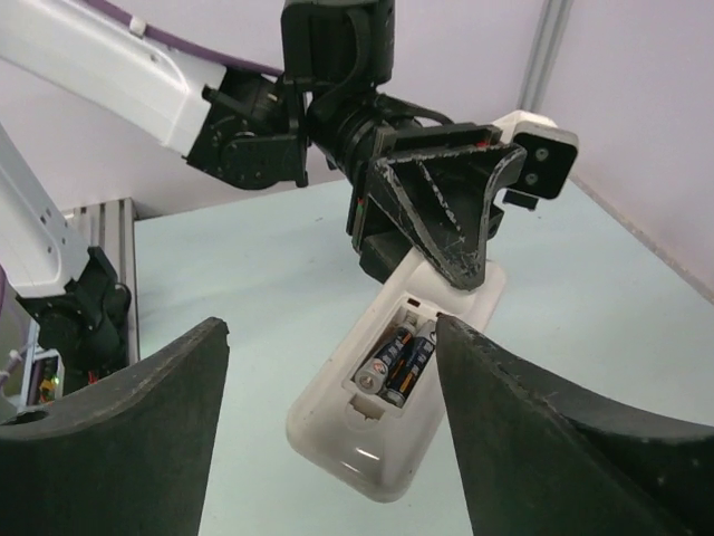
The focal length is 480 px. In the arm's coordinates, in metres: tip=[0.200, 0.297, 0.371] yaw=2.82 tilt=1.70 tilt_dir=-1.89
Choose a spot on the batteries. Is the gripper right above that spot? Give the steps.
Batteries: at (408, 370)
Going straight down, the gripper lands at: (332, 386)
Error right in the image ≈ 0.028 m
Error up in the image ≈ 0.008 m
Image right, in the arm's axes = (cos(yaw), sin(yaw)) = (cos(2.82), sin(2.82)) = (-0.949, 0.316)
Image up, in the arm's axes = (-sin(yaw), cos(yaw)) = (-0.316, -0.949)
Move = error right × image right + error up × image up = 0.028 × (-0.949, 0.316) + 0.008 × (-0.316, -0.949) = (-0.029, 0.001) m
Goal = tip + move = (0.200, 0.297) + (-0.029, 0.001) = (0.171, 0.298) m
Distance to move = √((-0.029)² + 0.001²) = 0.029 m
Lined up (within 0.02 m)? 0.029 ≥ 0.02, so no
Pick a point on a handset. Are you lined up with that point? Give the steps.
Handset: at (363, 452)
Going straight down, the gripper lands at: (332, 386)
Error right in the image ≈ 0.009 m
Error up in the image ≈ -0.022 m
Image right, in the arm's axes = (cos(yaw), sin(yaw)) = (cos(2.82), sin(2.82)) = (-0.949, 0.316)
Image up, in the arm's axes = (-sin(yaw), cos(yaw)) = (-0.316, -0.949)
Move = error right × image right + error up × image up = 0.009 × (-0.949, 0.316) + (-0.022) × (-0.316, -0.949) = (-0.002, 0.024) m
Goal = tip + move = (0.200, 0.297) + (-0.002, 0.024) = (0.198, 0.321) m
Distance to move = √((-0.002)² + 0.024²) = 0.024 m
Lined up (within 0.02 m)? 0.024 ≥ 0.02, so no
